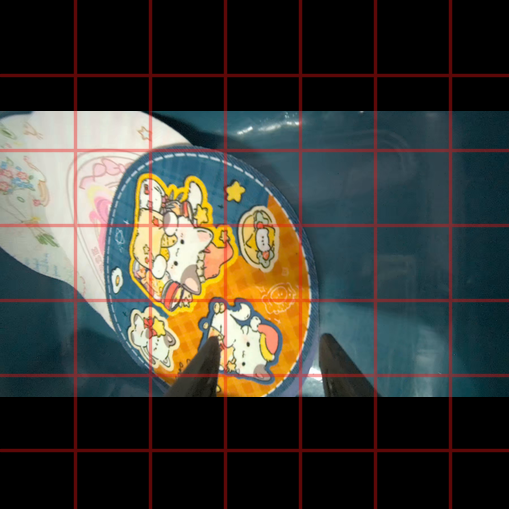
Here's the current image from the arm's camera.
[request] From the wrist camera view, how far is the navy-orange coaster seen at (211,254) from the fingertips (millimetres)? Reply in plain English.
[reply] 64 mm, roughly.
